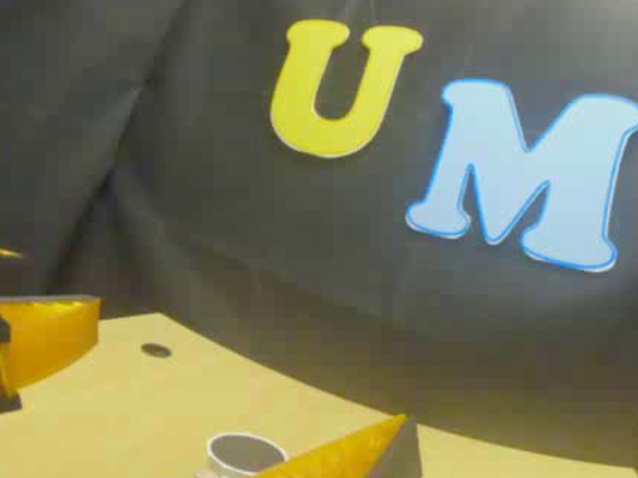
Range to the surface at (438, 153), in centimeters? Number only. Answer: 79.4
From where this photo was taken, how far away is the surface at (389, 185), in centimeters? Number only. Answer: 84.2
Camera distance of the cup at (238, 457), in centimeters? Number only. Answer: 43.9
